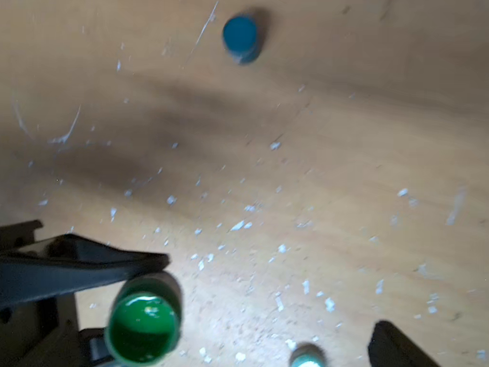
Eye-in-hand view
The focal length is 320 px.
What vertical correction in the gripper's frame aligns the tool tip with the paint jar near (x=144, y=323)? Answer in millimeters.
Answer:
Go 32 mm down.
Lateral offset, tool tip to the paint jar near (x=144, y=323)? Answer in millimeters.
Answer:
31 mm left, more or less.
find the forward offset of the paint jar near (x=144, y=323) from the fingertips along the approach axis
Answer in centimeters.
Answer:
It's 3.0 cm.
